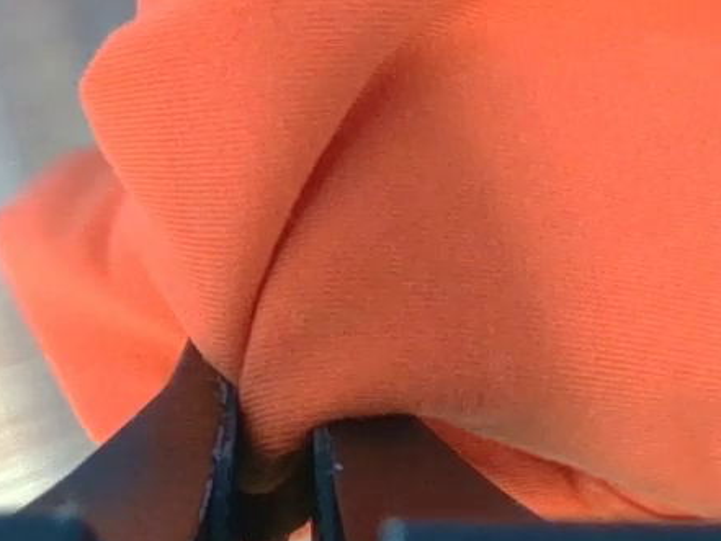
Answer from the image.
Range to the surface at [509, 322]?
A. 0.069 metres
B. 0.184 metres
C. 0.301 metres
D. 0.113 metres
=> D
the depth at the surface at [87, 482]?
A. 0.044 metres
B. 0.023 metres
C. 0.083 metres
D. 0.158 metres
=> C
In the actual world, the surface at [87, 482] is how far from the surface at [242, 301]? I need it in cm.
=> 2.7 centimetres
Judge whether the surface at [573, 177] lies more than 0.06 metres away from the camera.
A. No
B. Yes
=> B
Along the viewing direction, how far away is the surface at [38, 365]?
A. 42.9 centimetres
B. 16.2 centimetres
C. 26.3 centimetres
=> A
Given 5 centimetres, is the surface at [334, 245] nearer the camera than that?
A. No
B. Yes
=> A
